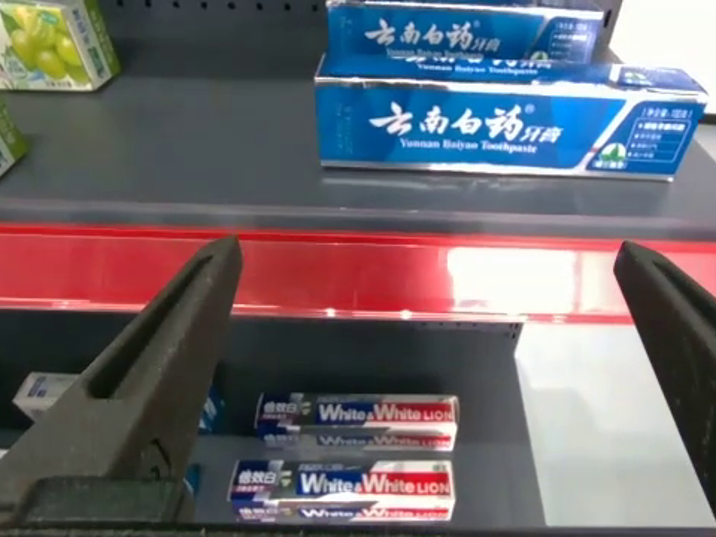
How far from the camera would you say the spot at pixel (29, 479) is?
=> 2.6 inches
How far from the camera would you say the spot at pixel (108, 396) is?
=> 3.2 inches
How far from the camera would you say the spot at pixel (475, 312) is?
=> 9.0 inches
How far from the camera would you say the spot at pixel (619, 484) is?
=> 41.4 inches
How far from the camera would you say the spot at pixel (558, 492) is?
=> 40.2 inches
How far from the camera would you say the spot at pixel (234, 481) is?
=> 20.4 inches
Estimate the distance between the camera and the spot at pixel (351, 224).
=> 8.7 inches
